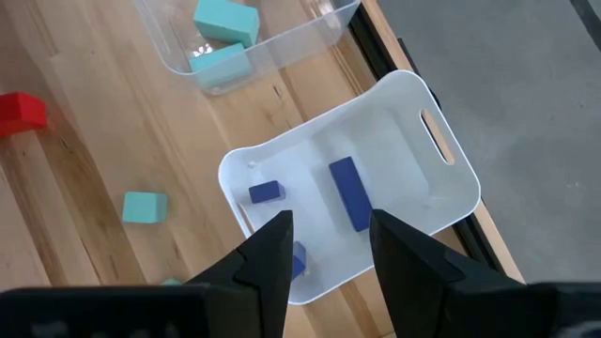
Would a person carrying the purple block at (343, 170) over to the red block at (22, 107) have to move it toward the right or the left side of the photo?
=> Left
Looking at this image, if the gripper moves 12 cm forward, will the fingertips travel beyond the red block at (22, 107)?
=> No
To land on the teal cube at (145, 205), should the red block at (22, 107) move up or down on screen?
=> Down
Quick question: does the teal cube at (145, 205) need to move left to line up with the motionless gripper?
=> No
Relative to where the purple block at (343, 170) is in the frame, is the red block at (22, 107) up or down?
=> Up
